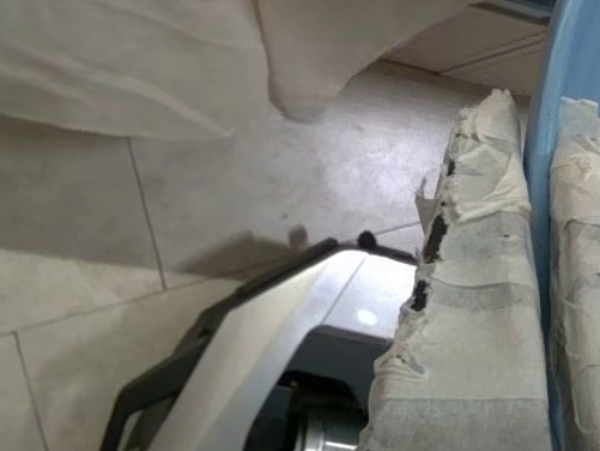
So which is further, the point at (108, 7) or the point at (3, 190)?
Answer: The point at (3, 190).
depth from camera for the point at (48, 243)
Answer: Approximately 1.04 m.
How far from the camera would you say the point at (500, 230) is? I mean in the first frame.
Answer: Approximately 0.10 m.
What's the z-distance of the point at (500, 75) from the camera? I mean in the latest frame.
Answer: Approximately 0.97 m.
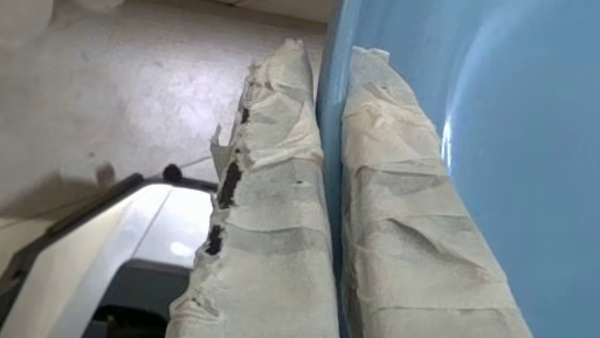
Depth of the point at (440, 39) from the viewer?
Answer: Approximately 0.15 m.
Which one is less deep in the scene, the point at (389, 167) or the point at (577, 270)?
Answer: The point at (389, 167).
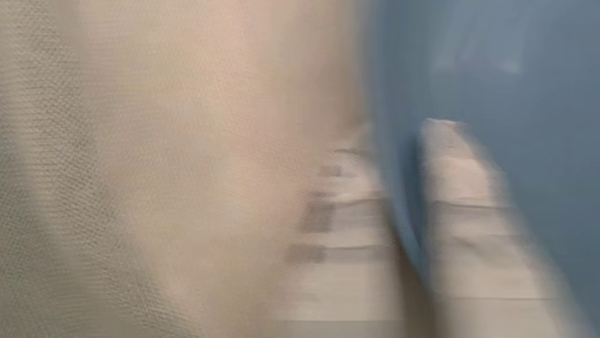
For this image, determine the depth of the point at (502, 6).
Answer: Approximately 0.14 m.
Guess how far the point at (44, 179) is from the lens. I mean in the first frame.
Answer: Approximately 1.03 m.
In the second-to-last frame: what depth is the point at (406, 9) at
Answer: Approximately 0.15 m.
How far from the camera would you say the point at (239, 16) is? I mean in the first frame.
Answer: Approximately 0.72 m.
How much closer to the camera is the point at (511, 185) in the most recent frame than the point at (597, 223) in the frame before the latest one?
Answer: 0.03 m.
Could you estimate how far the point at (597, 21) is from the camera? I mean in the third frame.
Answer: Approximately 0.14 m.
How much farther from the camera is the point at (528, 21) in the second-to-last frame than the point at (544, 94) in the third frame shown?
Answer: 0.02 m.
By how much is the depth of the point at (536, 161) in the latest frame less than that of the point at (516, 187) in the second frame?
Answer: 0.02 m.
